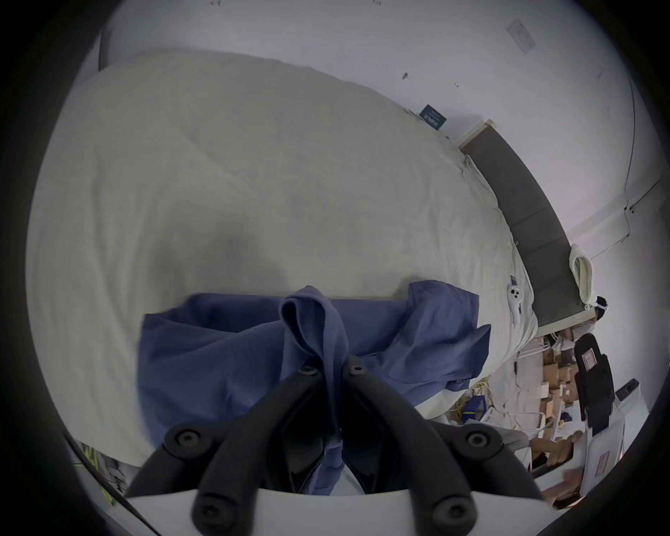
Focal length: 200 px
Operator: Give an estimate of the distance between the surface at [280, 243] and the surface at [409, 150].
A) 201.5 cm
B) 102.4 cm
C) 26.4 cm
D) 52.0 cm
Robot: D
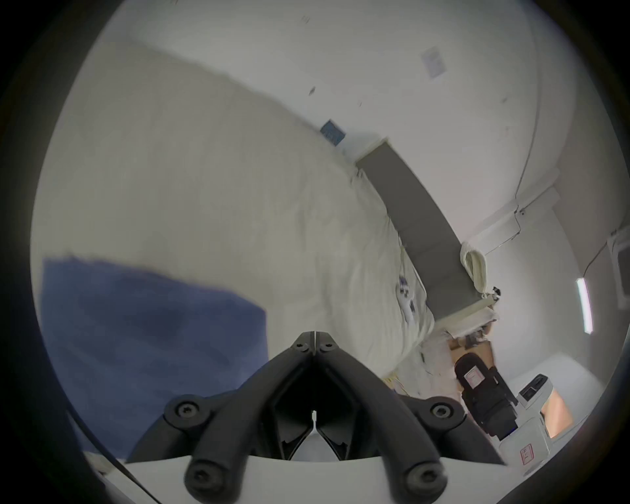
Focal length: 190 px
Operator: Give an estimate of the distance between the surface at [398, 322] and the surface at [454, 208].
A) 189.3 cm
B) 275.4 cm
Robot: B
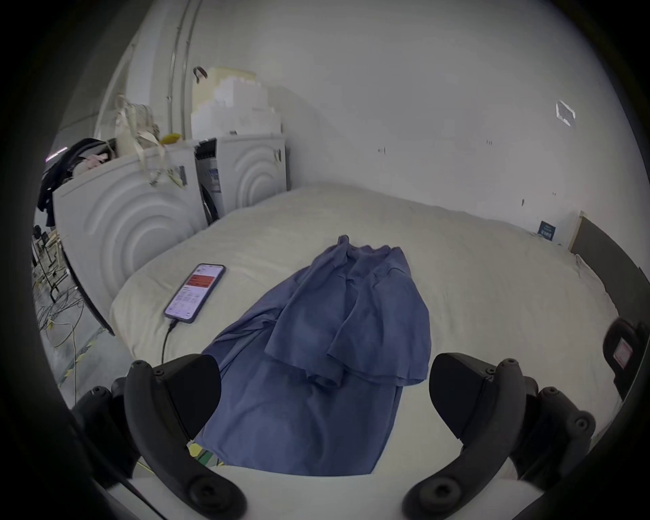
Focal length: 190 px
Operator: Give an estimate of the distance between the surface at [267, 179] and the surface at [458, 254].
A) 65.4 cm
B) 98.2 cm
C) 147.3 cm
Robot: B
